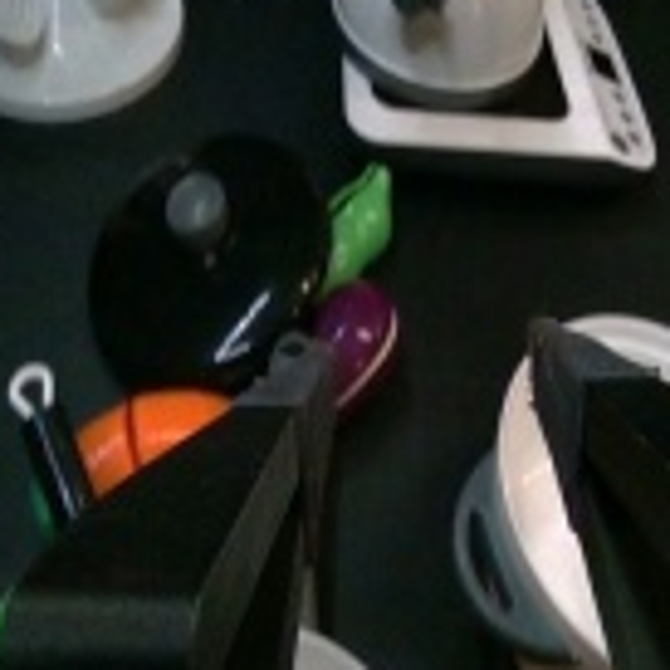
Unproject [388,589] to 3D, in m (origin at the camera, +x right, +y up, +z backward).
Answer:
(0.023, -0.078, -0.323)

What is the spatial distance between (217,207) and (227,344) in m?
0.048

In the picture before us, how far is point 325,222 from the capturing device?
1.201 feet

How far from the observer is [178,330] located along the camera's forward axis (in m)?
0.344

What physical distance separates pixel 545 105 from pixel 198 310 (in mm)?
220

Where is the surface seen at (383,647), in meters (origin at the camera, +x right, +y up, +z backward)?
(0.020, -0.092, -0.310)

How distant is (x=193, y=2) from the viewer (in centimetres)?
51.4

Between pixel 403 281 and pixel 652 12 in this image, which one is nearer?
pixel 403 281

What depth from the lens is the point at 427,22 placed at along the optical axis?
395mm

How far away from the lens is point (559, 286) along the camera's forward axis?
413 mm

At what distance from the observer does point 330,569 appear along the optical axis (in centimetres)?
32.5

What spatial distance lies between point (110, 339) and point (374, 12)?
0.614 feet

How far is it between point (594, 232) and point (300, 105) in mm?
186

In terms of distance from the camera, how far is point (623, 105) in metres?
0.453

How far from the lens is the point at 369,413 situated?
364 millimetres

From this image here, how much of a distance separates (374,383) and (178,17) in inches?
9.73

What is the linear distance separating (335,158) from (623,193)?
0.583ft

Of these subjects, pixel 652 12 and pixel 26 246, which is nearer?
pixel 26 246

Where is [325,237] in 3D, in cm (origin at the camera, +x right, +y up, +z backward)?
(-0.4, 3.5, -36.2)

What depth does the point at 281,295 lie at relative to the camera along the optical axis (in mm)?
347
